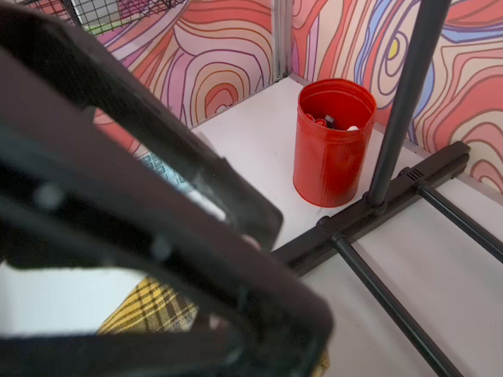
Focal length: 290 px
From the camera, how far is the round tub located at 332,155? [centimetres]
38.8 cm.

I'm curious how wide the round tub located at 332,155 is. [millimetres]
95 mm.

